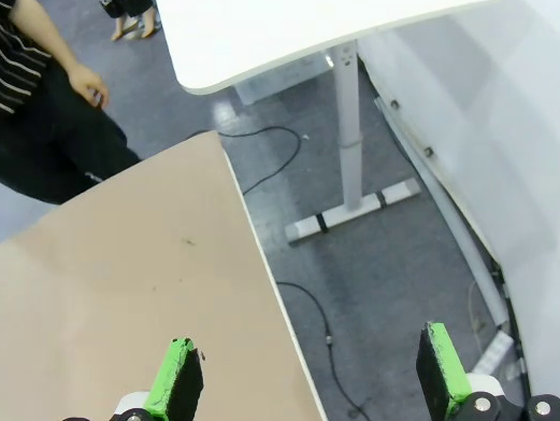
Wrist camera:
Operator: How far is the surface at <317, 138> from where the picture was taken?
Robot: ~5.4 feet
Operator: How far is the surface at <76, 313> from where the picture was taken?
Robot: ~1.4 feet
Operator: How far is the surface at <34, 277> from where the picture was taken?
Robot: ~1.6 feet
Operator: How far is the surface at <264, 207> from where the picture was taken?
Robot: ~5.1 feet
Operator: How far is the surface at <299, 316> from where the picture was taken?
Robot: ~4.3 feet
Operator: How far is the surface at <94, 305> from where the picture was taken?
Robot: ~1.4 feet
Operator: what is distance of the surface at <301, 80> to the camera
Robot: ~5.8 feet
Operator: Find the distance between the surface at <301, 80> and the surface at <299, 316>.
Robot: ~3.5 feet
